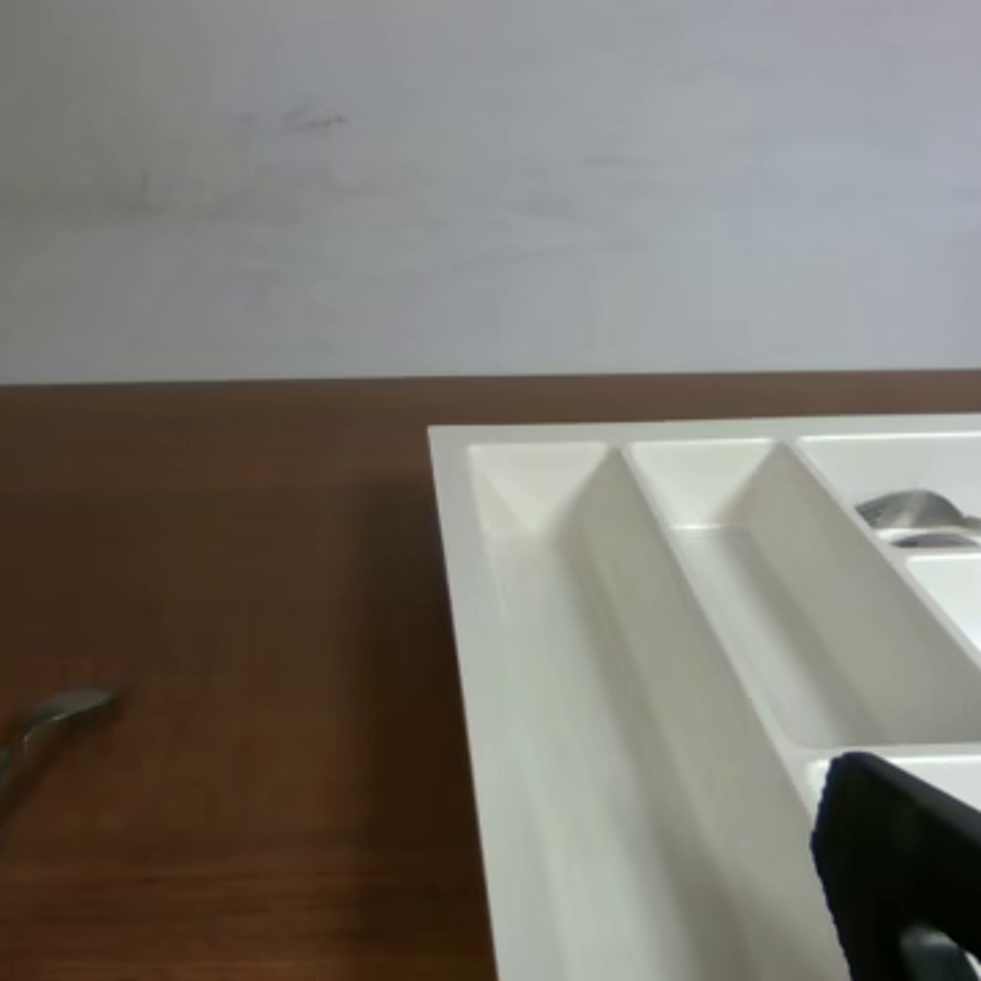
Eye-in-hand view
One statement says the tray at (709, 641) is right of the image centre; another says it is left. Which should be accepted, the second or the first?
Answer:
The first.
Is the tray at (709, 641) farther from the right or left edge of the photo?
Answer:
Left.
